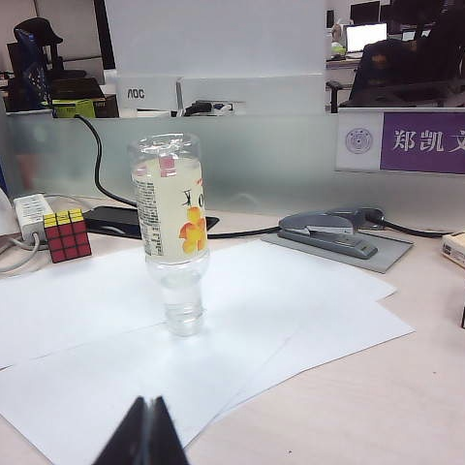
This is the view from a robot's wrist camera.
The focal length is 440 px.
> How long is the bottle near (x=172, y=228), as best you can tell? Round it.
Roughly 0.20 m at its longest.
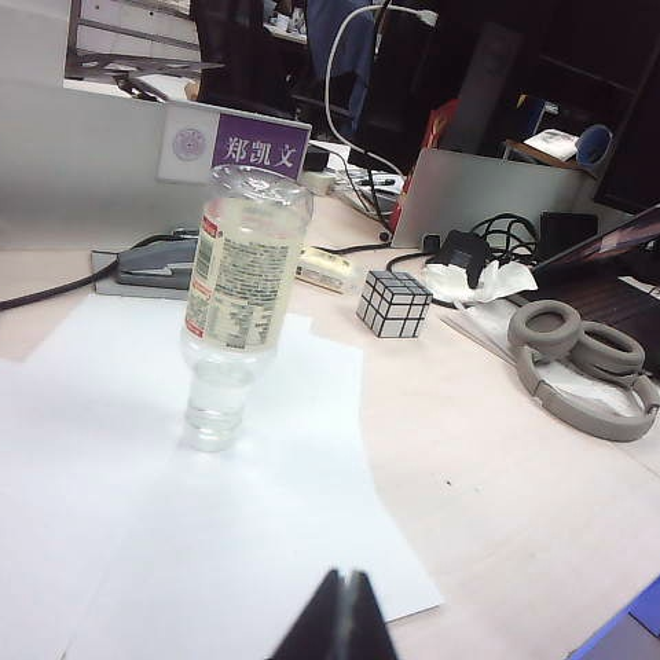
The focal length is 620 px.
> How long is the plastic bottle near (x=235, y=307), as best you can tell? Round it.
Roughly 0.20 m at its longest.
